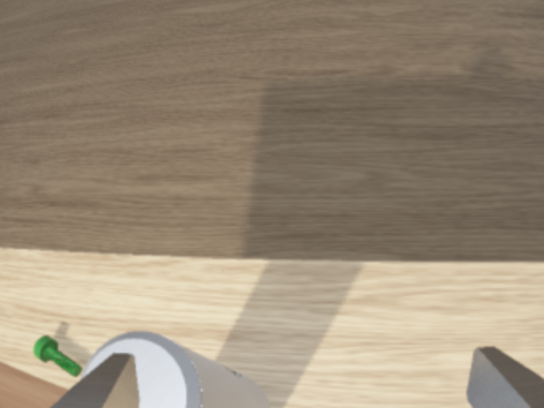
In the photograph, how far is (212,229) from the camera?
45.96 inches

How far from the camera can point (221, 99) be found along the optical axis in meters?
1.345

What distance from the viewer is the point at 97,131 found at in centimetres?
139.3

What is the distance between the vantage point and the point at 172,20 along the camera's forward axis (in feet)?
5.101

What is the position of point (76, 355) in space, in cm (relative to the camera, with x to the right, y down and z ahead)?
(-14.0, 10.8, 32.2)

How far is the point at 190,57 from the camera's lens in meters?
1.450

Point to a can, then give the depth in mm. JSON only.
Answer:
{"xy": [187, 403], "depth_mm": 162}

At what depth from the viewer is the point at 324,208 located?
1133 mm

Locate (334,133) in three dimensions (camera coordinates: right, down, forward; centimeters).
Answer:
(15.7, -17.7, 121.9)

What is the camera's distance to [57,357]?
30.9cm

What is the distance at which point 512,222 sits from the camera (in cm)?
102.1

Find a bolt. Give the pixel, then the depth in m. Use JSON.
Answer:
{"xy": [54, 353], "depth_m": 0.311}
